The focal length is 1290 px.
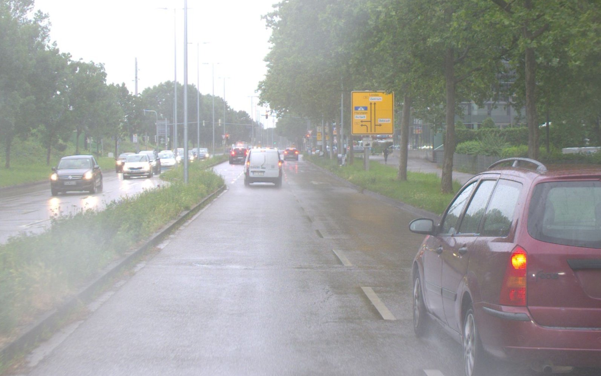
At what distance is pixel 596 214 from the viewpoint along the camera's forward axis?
7057 mm

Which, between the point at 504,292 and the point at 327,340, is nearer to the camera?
the point at 504,292

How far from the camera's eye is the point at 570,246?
279 inches

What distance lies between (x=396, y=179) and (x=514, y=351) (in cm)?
4467

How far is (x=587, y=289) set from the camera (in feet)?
23.2

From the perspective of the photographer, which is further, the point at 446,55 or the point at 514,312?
the point at 446,55

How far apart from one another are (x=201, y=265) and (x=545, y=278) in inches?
414

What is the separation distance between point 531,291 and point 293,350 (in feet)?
10.9

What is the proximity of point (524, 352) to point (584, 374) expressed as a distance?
1.21ft

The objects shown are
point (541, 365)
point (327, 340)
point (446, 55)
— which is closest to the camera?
point (541, 365)

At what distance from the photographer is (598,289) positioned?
23.1ft

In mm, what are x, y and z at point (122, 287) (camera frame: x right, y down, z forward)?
(-1991, 1107, 14427)

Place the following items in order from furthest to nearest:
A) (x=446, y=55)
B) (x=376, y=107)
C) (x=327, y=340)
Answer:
(x=376, y=107), (x=446, y=55), (x=327, y=340)

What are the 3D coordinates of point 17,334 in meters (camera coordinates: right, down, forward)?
(-2.09, 1.07, 9.52)

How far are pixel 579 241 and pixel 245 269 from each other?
10.2 m

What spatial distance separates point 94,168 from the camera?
5393 centimetres

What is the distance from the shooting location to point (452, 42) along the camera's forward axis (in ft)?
135

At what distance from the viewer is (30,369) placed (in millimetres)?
9065

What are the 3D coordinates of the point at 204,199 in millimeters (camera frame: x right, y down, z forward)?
(-2602, 305, 34929)

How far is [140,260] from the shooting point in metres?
17.2

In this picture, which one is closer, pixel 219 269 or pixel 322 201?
pixel 219 269

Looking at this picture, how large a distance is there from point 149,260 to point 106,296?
4338 millimetres

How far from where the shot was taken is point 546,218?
23.6 ft
